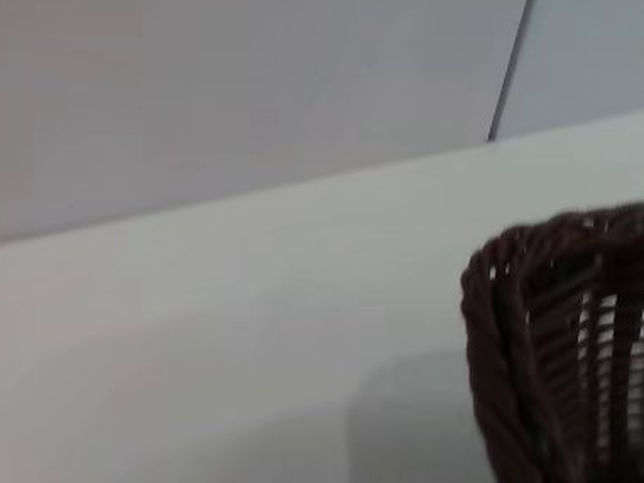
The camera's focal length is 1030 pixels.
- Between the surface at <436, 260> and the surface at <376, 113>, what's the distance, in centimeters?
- The distance is about 7.4 cm.
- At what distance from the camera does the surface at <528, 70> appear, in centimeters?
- I'd estimate 50.9 cm.
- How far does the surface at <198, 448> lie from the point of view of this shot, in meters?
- Roughly 0.377 m from the viewpoint.
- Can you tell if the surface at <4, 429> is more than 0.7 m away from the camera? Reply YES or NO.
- NO
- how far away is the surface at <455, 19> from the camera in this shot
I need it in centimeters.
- That's 46.0 cm.
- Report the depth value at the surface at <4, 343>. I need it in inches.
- It's roughly 15.9 in from the lens.
